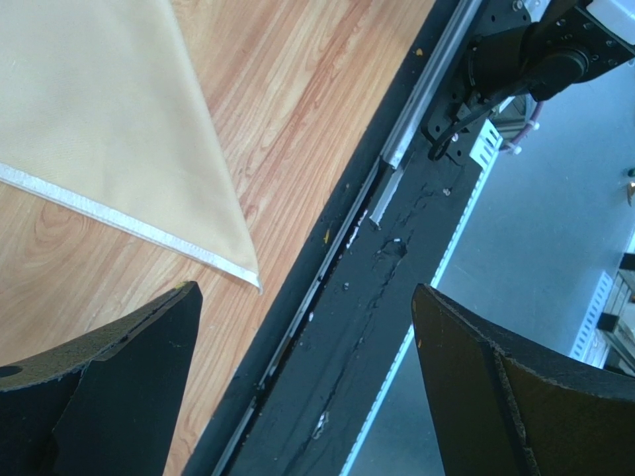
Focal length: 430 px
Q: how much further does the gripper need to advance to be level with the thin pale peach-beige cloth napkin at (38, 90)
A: approximately 0.15 meters
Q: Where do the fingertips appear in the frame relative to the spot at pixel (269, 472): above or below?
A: above
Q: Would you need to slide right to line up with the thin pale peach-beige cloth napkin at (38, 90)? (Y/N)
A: N
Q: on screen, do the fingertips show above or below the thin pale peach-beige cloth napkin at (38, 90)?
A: below
